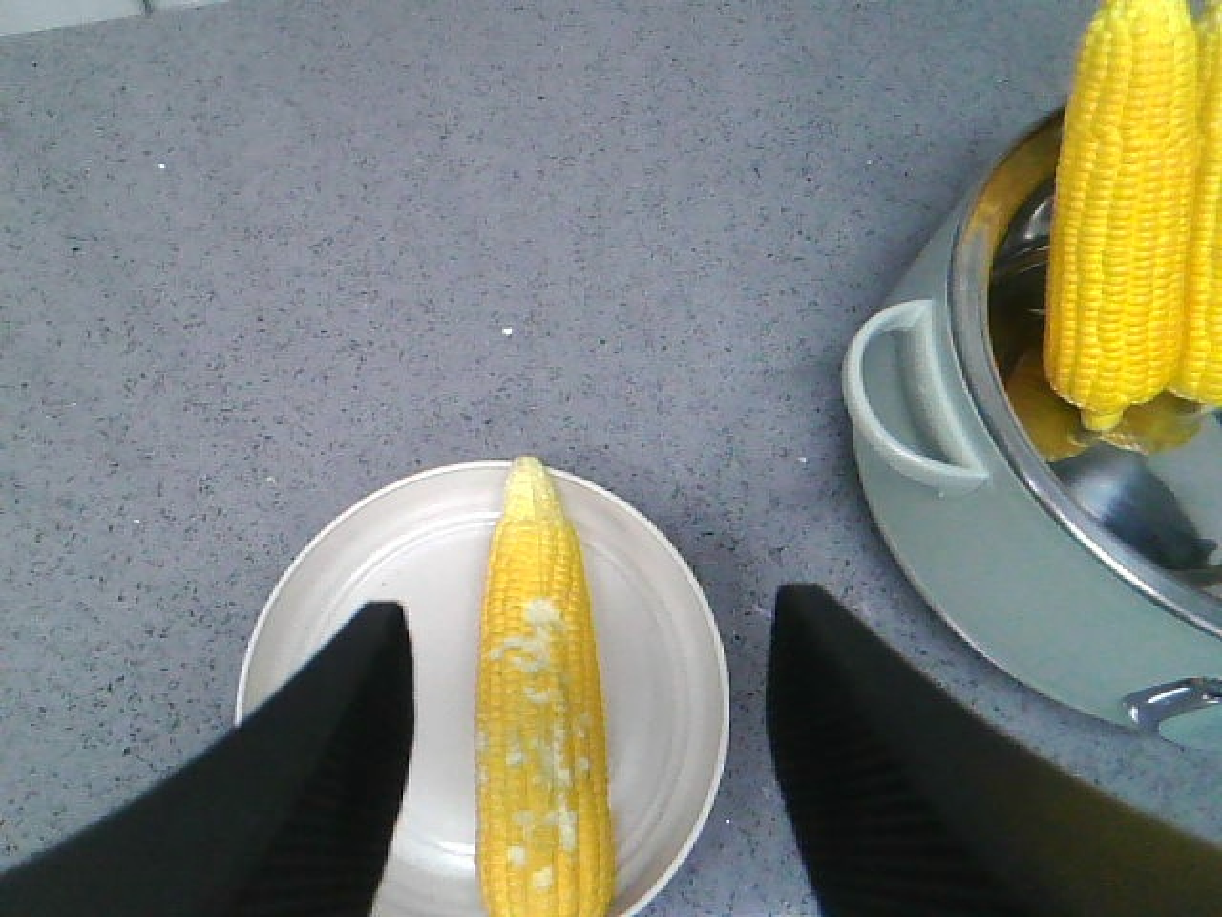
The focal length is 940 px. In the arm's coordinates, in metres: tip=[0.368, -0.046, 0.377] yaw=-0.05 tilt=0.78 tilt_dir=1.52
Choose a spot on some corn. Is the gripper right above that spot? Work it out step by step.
Corn: pixel (545, 845)
Where the gripper would land: (575, 761)
Error right in the image ≈ -0.011 m
Error up in the image ≈ -0.028 m
Image right, in the arm's axes = (cos(yaw), sin(yaw)) = (cos(-0.05), sin(-0.05)) = (0.999, -0.050)
Image up, in the arm's axes = (-sin(yaw), cos(yaw)) = (0.050, 0.999)
Move = error right × image right + error up × image up = -0.011 × (0.999, -0.050) + (-0.028) × (0.050, 0.999) = (-0.012, -0.027) m
Target = tip + move = (0.368, -0.046) + (-0.012, -0.027) = (0.356, -0.073) m
Distance to move = √((-0.012)² + (-0.027)²) = 0.030 m
Lined up (within 0.02 m)? 0.030 ≥ 0.02, so no
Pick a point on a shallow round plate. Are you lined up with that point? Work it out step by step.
Shallow round plate: pixel (409, 545)
Where the gripper would land: (575, 761)
Error right in the image ≈ -0.074 m
Error up in the image ≈ 0.092 m
Image right, in the arm's axes = (cos(yaw), sin(yaw)) = (cos(-0.05), sin(-0.05)) = (0.999, -0.050)
Image up, in the arm's axes = (-sin(yaw), cos(yaw)) = (0.050, 0.999)
Move = error right × image right + error up × image up = -0.074 × (0.999, -0.050) + 0.092 × (0.050, 0.999) = (-0.069, 0.096) m
Target = tip + move = (0.368, -0.046) + (-0.069, 0.096) = (0.299, 0.050) m
Distance to move = √((-0.069)² + 0.096²) = 0.118 m
Lined up (within 0.02 m)? 0.118 ≥ 0.02, so no
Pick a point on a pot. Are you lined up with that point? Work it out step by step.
Pot: pixel (1072, 564)
Where the gripper would land: (575, 761)
Error right in the image ≈ 0.160 m
Error up in the image ≈ 0.057 m
Image right, in the arm's axes = (cos(yaw), sin(yaw)) = (cos(-0.05), sin(-0.05)) = (0.999, -0.050)
Image up, in the arm's axes = (-sin(yaw), cos(yaw)) = (0.050, 0.999)
Move = error right × image right + error up × image up = 0.160 × (0.999, -0.050) + 0.057 × (0.050, 0.999) = (0.163, 0.049) m
Target = tip + move = (0.368, -0.046) + (0.163, 0.049) = (0.531, 0.003) m
Distance to move = √(0.163² + 0.049²) = 0.170 m
Lined up (within 0.02 m)? 0.170 ≥ 0.02, so no
